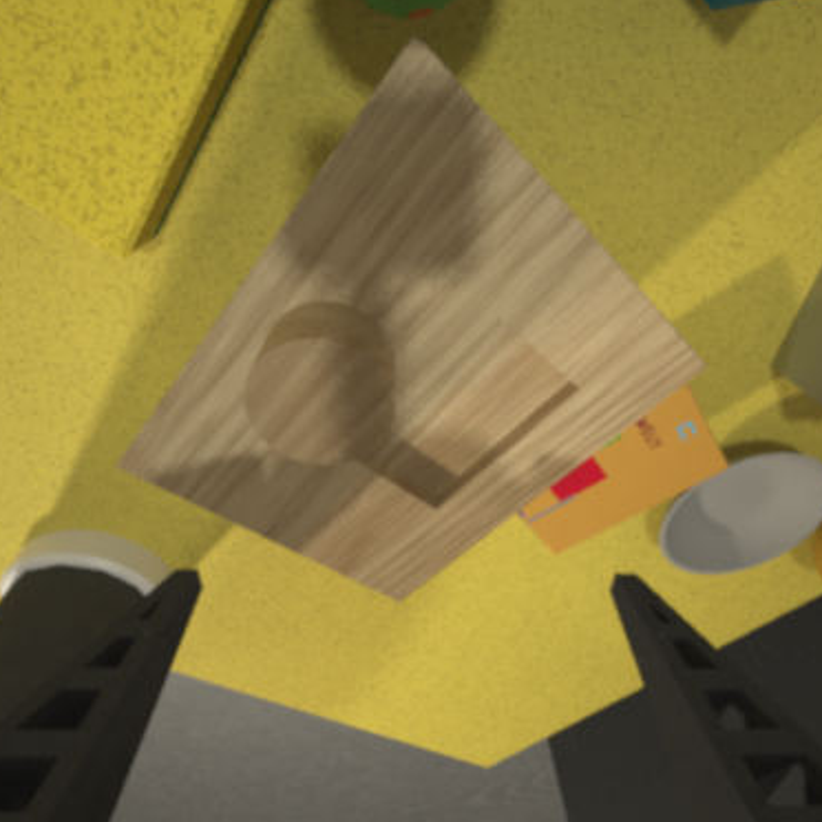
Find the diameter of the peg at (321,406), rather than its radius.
4cm
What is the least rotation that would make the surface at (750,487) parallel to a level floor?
0°
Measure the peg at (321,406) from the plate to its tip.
2cm
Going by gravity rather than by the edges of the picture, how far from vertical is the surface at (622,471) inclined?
90°
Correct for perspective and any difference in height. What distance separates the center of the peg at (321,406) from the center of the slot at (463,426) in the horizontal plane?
5cm
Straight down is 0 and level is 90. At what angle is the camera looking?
33°
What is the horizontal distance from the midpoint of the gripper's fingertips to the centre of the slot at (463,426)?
2cm
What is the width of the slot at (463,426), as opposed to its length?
4cm
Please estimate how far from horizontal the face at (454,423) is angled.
0°
